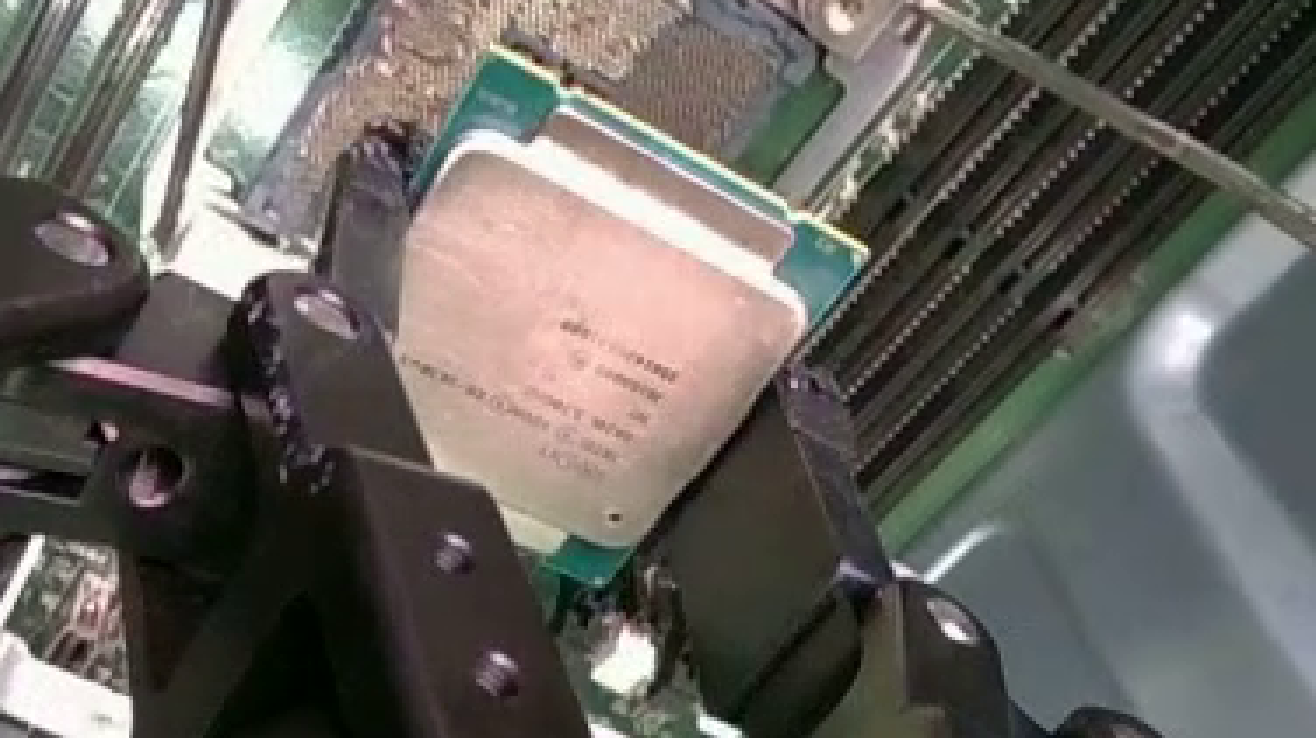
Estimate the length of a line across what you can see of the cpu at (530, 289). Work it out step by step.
Physical span ≈ 4.2 cm
Edges: (410, 222), (745, 411)
Apparent span = √((745 - 410)² + (411 - 222)²) = 385 px
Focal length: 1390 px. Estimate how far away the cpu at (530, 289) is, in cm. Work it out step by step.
Distance from the camera = focal length · physical span / apparent span = 1390 · 4.2 / 385 = 15.2 cm
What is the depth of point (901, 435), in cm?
20.5
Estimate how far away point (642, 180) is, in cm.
14.2
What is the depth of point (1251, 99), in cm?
17.2
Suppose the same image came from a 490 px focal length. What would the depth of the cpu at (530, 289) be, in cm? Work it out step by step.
Distance from the camera = focal length · physical span / apparent span = 490 · 4.2 / 385 = 5.3 cm
